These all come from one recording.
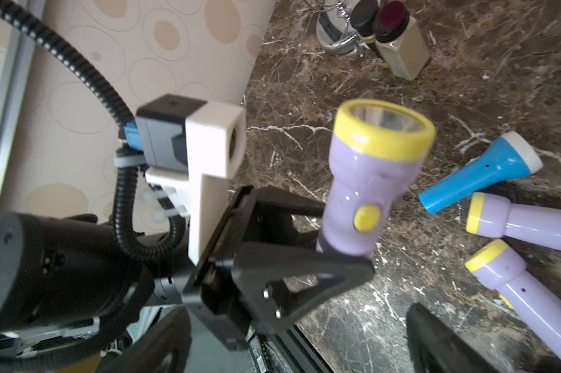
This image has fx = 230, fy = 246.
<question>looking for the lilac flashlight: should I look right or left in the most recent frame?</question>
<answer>right</answer>
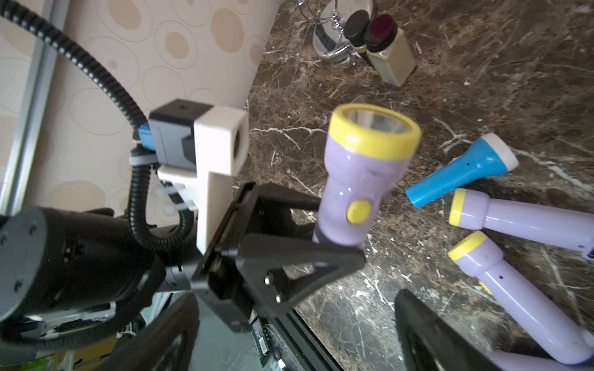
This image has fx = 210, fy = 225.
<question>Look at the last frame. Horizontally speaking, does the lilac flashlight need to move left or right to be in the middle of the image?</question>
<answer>left</answer>
